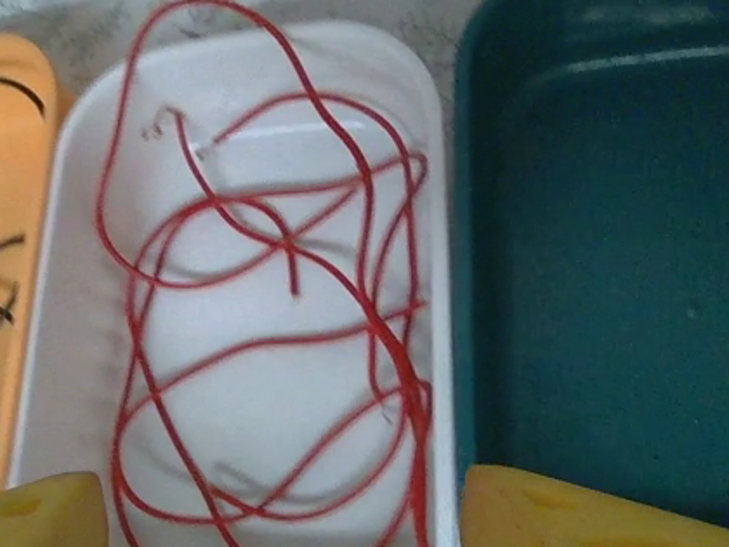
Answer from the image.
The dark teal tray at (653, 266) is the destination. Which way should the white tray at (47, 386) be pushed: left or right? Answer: right
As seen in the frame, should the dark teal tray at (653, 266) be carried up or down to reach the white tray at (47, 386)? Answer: down
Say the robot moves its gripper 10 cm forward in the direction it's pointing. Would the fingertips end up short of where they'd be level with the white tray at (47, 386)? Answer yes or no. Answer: yes
